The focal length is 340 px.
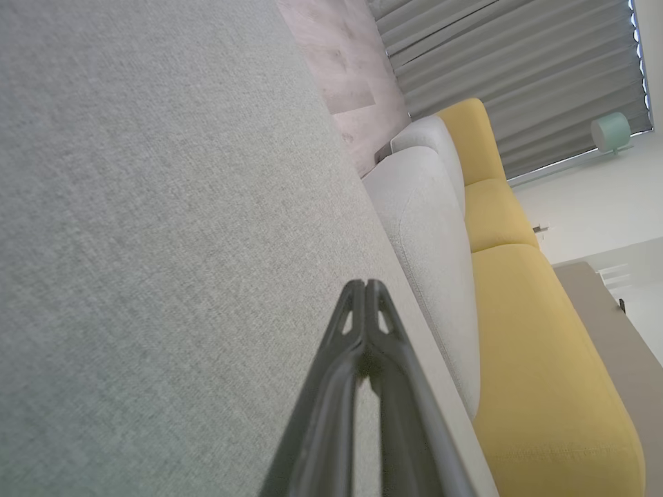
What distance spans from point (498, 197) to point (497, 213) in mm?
269

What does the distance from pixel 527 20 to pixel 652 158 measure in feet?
5.045

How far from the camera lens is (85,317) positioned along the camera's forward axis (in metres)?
0.122

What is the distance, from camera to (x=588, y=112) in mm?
2862

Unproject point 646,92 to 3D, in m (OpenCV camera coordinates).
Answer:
(2.734, -1.376, 2.649)

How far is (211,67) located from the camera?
22.4cm

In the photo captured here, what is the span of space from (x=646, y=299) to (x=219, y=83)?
2166 mm

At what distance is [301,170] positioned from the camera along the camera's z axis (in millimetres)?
276

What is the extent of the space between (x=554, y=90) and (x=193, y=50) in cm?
363.9

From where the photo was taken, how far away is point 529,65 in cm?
287.3

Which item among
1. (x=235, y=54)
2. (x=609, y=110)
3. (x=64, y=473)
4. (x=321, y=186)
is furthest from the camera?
(x=609, y=110)

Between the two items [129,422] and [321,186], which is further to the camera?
[321,186]

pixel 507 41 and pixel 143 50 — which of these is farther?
pixel 507 41

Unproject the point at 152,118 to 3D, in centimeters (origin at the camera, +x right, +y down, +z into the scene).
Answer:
(-8.6, -6.3, 17.1)

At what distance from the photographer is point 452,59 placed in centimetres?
304.7

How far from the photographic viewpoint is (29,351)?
4.21 inches

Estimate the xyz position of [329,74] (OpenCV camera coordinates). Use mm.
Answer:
(-6, -791, 1569)

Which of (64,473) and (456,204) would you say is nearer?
(64,473)

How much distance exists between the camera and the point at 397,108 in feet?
9.131

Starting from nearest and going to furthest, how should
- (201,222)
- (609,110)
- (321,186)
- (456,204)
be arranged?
(201,222) → (321,186) → (456,204) → (609,110)

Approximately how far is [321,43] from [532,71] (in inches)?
91.57

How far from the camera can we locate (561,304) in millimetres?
1076

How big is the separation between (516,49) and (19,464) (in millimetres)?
3728
